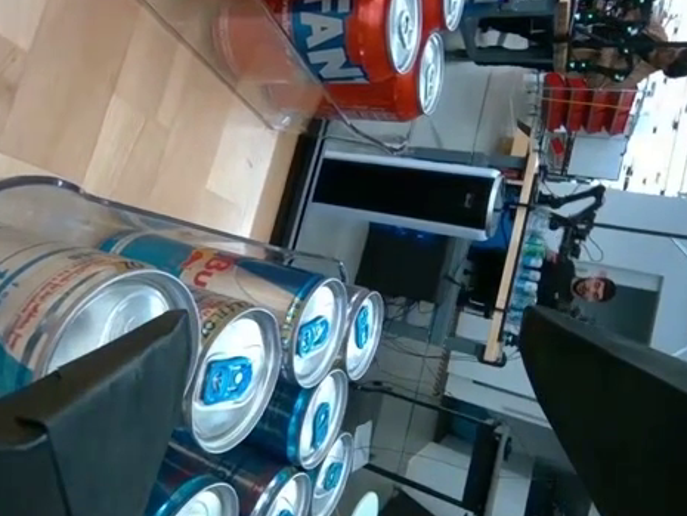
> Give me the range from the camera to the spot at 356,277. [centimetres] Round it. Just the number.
306
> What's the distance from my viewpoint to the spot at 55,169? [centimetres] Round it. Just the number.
23
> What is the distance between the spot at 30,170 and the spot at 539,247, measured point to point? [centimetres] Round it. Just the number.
323
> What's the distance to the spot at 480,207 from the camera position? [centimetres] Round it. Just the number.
111
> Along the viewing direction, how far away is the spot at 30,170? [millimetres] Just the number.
219
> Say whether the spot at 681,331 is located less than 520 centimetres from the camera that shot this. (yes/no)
Yes.
